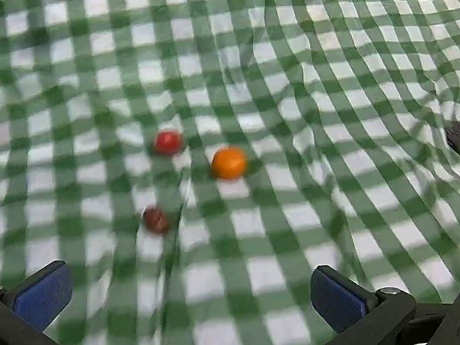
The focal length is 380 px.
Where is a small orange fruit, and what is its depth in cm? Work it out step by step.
Position in the image: (230, 162)
Edges: (211, 163), (247, 163)
Size in pixels = 247 − 211 = 36 px
Physical size ≈ 4.0 cm
Distance from the camera = focal length × physical size ÷ size in pixels = 380 × 4.0 ÷ 36 = 42.2 cm
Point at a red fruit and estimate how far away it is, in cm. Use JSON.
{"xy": [168, 143], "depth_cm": 44.3}
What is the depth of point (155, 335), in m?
0.269
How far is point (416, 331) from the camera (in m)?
0.076
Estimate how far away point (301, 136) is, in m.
0.472
